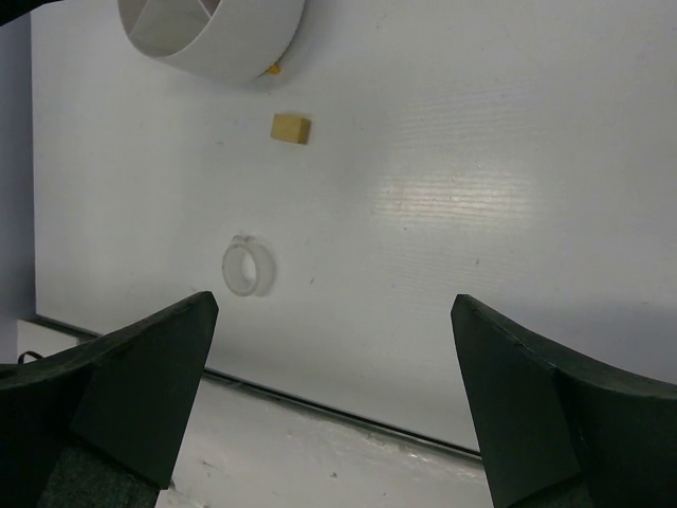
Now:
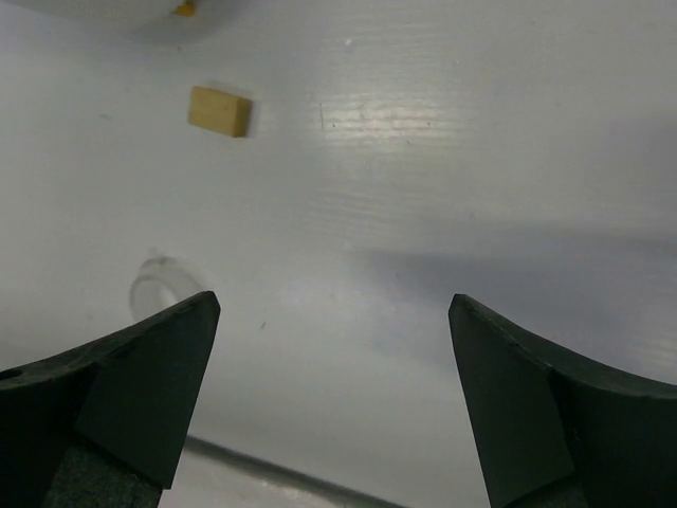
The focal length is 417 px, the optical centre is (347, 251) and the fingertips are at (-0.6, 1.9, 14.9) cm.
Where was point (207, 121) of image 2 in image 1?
[282, 134]
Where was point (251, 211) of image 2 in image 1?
[307, 194]
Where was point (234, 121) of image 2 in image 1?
[299, 132]
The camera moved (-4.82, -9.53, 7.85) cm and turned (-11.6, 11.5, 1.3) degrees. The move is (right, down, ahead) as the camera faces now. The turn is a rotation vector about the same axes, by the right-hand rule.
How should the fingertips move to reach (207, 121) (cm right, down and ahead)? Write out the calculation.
Match in image 1: (282, 134)
Lens distortion: small
Corrected for the turn = (282, 134) rotated by (11.6, -11.5, -1.3) degrees = (178, 28)
Parallax in y = 28 - 121 = -93 px
Pixels from centre = 28 - 251 = -223 px
Depth = (focal length * move down - pixels from centre * move ahead) / parallax = (417 * (-9.53) - (-223) * 7.85) / (-93) = (-3974.01 - (-1750.55)) / (-93) = -2223.46 / (-93) = 23.9 cm
Right of the camera = (x - centre x) * depth / focal length = (207 - 347) * 23.9 / 417 = -8.0 cm
Down from the camera = (y - centre y) * depth / focal length = (121 - 251) * 23.9 / 417 = -7.5 cm
Offset = (right, down, depth) - fingertips = (-8.0, -7.5, 23.9) - (-0.6, 1.9, 14.9) = (-7.4, -9.4, 9.0) cm
Between the fingers? no
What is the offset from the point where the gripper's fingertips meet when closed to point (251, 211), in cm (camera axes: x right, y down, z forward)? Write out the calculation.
Match in image 1: (307, 194)
Lens distortion: small
Corrected for the turn = (307, 194) rotated by (11.6, -11.5, -1.3) degrees = (213, 102)
Parallax in y = 102 - 211 = -109 px
Pixels from centre = 102 - 251 = -149 px
Depth = (focal length * move down - pixels from centre * move ahead) / parallax = (417 * (-9.53) - (-149) * 7.85) / (-109) = (-3974.01 - (-1169.65)) / (-109) = -2804.36 / (-109) = 25.7 cm
Right of the camera = (x - centre x) * depth / focal length = (251 - 347) * 25.7 / 417 = -5.9 cm
Down from the camera = (y - centre y) * depth / focal length = (211 - 251) * 25.7 / 417 = -2.5 cm
Offset = (right, down, depth) - fingertips = (-5.9, -2.5, 25.7) - (-0.6, 1.9, 14.9) = (-5.3, -4.4, 10.8) cm
Between the fingers? no
